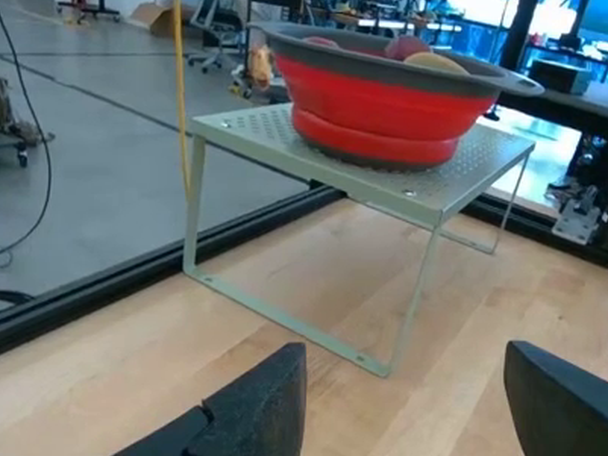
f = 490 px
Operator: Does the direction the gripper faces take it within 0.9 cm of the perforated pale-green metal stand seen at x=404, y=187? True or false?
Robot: false
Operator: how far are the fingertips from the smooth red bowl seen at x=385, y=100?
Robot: 25.3 cm
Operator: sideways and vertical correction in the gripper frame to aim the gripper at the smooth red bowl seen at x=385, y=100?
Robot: right by 0.7 cm, up by 5.2 cm
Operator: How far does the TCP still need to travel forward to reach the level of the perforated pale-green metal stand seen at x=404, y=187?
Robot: 25.9 cm
